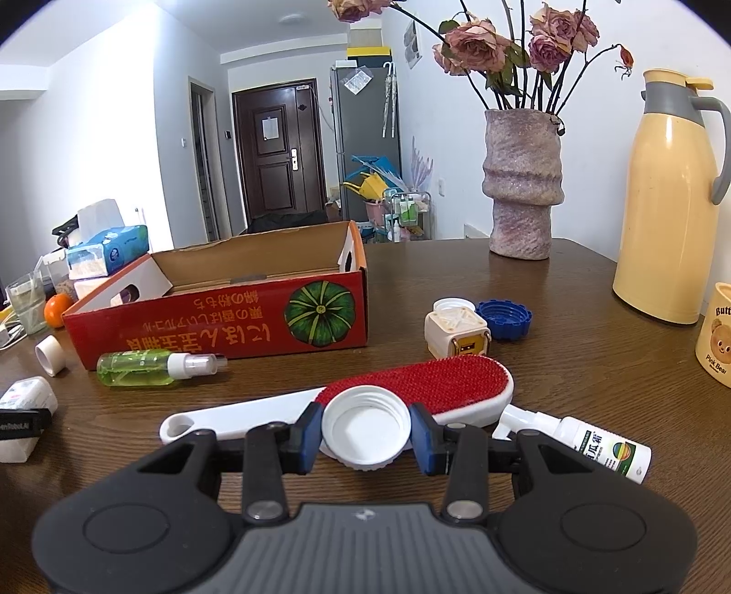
- The lint brush at x=425, y=389 is how far from the camera? I need it in cm.
- 19.7 centimeters
- Give the depth of the white screw cap at x=366, y=427 relative to the camera. I need it in cm.
- 13.5 centimeters
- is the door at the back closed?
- yes, it's closed
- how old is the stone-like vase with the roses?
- can't tell from the photo
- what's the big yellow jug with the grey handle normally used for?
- holding and pouring drinks
